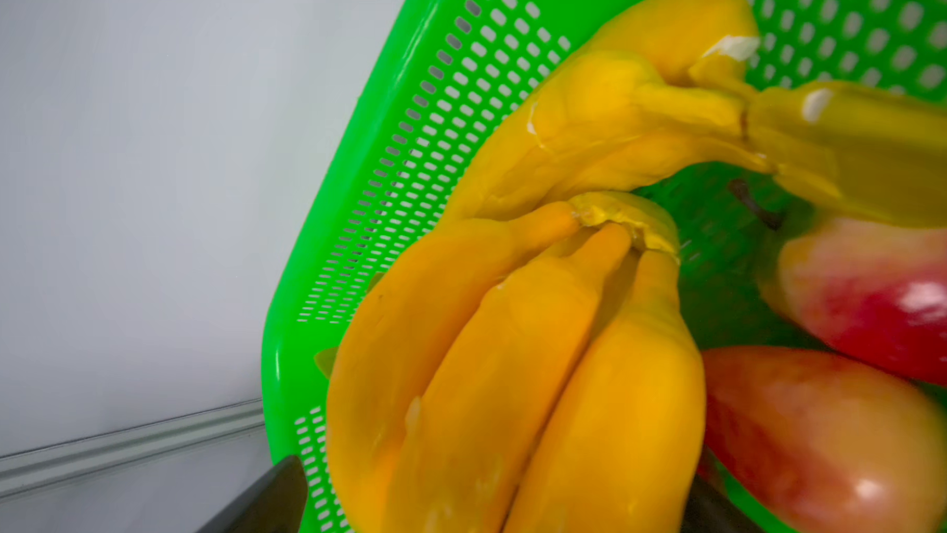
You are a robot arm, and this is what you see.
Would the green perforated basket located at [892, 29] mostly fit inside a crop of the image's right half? Yes
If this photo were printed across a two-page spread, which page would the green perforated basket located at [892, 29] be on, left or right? Right
